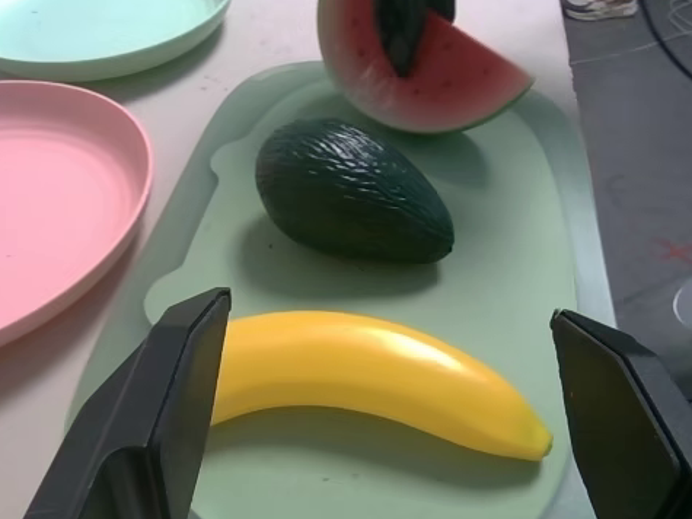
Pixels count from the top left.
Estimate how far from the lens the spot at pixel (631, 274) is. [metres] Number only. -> 1.204
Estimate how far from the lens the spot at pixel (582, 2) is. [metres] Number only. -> 1.928
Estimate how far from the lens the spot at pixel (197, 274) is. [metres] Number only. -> 0.245
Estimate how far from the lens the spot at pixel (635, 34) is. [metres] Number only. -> 1.840
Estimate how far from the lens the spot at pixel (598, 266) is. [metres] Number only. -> 0.248
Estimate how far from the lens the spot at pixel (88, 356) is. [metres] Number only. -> 0.224
